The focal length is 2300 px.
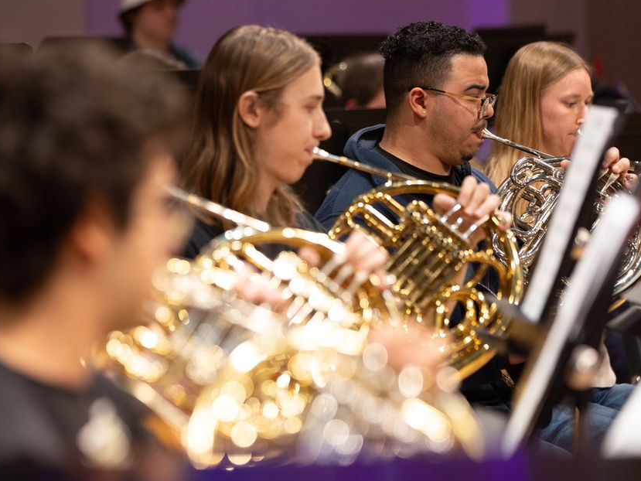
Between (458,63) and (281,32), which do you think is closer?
(281,32)

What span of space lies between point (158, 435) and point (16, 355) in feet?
1.13

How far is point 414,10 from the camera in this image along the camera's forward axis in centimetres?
1473

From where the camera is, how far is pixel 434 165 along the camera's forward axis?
19.5 feet

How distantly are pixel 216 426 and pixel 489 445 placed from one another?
1.00 feet

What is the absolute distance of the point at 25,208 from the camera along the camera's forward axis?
2.14 metres

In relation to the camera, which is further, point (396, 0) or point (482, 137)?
point (396, 0)

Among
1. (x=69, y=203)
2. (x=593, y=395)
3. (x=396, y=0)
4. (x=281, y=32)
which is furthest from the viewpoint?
(x=396, y=0)

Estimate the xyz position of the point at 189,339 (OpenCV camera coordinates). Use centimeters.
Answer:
(-16, 12, 290)

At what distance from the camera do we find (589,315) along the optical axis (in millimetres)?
3329

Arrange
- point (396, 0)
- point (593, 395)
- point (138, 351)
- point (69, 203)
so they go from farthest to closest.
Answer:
point (396, 0) → point (593, 395) → point (138, 351) → point (69, 203)

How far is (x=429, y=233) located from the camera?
14.7 feet

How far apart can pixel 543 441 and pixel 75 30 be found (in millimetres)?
7423

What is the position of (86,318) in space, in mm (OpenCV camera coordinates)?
(-230, 76, 2260)

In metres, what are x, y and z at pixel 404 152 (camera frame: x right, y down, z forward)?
(0.22, -0.23, 5.96)

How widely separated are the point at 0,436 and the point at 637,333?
1.67 metres

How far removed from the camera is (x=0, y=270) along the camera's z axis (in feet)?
7.15

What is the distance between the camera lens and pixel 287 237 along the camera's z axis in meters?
3.55

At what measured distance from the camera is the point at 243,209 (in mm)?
4410

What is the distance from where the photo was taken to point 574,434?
4733 mm

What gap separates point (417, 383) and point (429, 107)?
3.57 metres

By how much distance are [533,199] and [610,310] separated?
1.04 m
